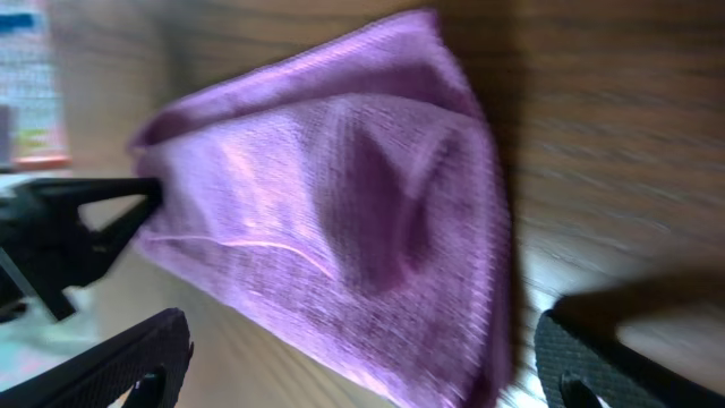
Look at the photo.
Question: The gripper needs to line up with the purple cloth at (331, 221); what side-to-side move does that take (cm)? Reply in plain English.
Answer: Close to 0.9 centimeters to the left.

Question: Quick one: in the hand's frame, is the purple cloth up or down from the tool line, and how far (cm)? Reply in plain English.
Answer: That's 1.9 centimeters up, gripper frame.

